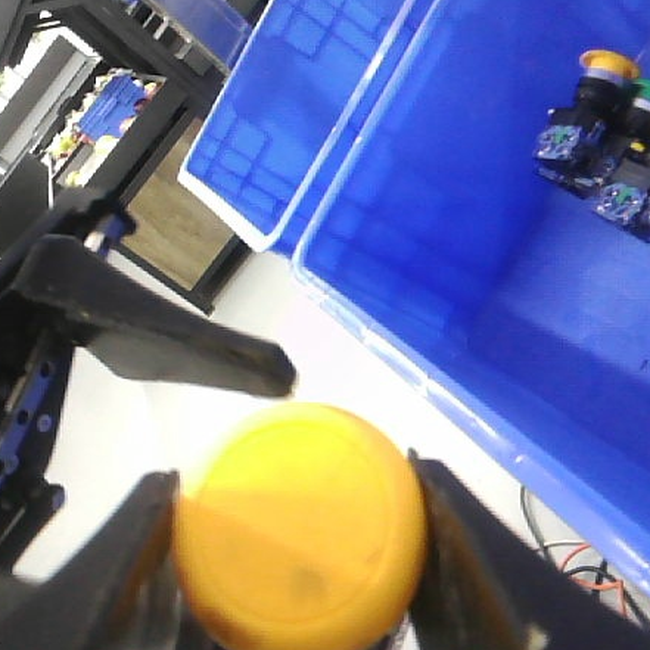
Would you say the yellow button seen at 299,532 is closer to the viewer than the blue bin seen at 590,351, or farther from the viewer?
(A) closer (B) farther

A

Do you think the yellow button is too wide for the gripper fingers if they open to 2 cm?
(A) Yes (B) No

A

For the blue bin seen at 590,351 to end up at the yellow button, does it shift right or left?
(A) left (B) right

A

